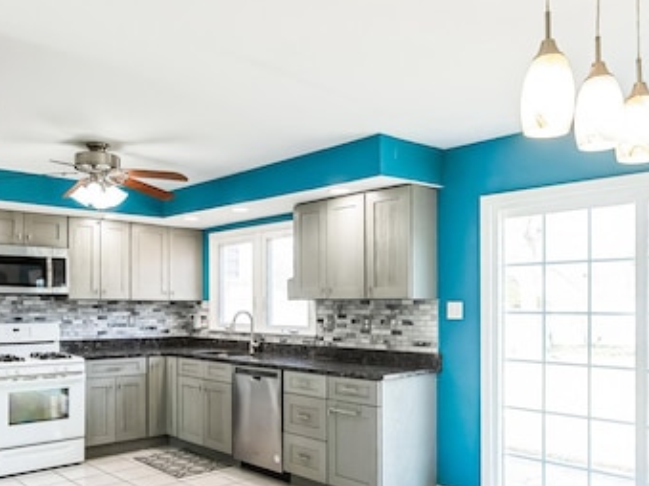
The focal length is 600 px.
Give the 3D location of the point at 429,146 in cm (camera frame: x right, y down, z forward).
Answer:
(71, -65, 431)

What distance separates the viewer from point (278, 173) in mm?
4692

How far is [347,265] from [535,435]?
174 centimetres

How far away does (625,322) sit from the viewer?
355cm

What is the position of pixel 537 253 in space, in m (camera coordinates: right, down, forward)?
(1.35, 0.08, 3.97)

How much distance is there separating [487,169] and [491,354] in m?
1.24

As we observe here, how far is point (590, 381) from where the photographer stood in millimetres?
3640

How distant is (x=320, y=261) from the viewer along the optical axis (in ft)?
15.6

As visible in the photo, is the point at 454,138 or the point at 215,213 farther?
the point at 215,213

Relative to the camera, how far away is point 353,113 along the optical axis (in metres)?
3.59

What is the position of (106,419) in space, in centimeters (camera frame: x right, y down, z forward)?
(-195, 158, 510)

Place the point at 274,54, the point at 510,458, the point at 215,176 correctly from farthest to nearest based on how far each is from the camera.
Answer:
the point at 215,176, the point at 510,458, the point at 274,54

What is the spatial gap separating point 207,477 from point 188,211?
2.38 meters

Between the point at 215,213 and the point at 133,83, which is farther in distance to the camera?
the point at 215,213

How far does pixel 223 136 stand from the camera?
4.00 meters

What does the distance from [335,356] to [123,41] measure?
3.14 meters

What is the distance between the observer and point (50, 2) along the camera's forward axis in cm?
225

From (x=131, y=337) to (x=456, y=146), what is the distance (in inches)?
147

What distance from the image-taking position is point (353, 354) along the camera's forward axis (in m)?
4.85

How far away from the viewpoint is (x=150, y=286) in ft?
19.4

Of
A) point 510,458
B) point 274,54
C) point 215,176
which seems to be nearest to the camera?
point 274,54

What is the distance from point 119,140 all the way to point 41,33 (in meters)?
1.62
